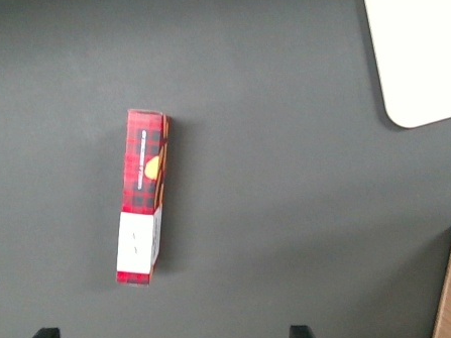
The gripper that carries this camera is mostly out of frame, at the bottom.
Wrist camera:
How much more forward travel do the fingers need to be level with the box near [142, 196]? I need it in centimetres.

31 centimetres

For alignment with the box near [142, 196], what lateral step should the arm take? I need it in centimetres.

6 centimetres to the left

